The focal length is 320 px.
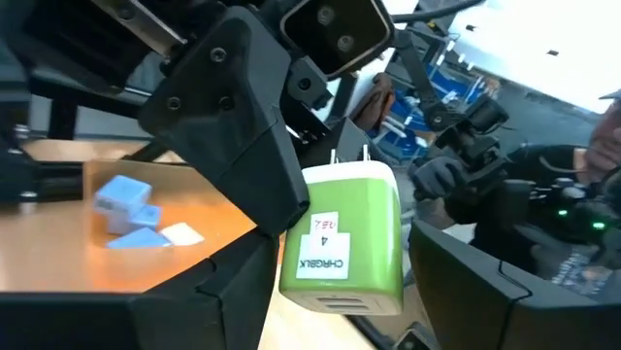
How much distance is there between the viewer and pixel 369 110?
304.3cm

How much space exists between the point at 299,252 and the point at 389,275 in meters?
0.026

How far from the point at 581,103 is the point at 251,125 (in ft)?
15.981

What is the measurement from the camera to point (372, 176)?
3.76 inches

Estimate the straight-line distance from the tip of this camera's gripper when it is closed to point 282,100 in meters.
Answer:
0.077

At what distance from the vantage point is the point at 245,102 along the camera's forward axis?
0.354ft

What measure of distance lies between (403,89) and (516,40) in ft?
5.625

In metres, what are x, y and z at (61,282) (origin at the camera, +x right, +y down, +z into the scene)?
(-0.262, 0.108, 0.323)

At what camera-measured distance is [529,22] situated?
3790 millimetres

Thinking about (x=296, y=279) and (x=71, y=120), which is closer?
(x=296, y=279)

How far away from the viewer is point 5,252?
327 millimetres

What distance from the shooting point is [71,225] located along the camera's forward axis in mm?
392

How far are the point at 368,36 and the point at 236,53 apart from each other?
0.078 meters

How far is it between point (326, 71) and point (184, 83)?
0.082 metres

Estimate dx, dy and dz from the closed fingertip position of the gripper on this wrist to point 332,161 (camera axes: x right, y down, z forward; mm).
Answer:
(-1, -27, 35)

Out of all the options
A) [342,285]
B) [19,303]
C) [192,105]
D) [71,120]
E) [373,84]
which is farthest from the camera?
[373,84]

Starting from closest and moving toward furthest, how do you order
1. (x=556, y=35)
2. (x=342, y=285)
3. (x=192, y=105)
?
(x=342, y=285) < (x=192, y=105) < (x=556, y=35)

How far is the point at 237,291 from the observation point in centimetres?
6.6

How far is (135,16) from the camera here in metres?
0.104

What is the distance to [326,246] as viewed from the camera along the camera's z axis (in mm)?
90

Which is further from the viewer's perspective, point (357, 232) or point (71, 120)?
point (71, 120)

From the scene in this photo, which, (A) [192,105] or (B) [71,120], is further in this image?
(B) [71,120]

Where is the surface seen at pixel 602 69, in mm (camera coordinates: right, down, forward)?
(3303, -1243, 3561)

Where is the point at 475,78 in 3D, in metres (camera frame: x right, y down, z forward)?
(2.098, -1.290, 4.029)

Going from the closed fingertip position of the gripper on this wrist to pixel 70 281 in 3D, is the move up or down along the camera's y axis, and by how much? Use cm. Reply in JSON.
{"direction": "down", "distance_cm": 8.9}

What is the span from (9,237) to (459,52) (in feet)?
15.475

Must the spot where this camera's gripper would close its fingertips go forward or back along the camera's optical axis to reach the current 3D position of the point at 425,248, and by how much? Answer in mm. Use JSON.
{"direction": "back", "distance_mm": 18}
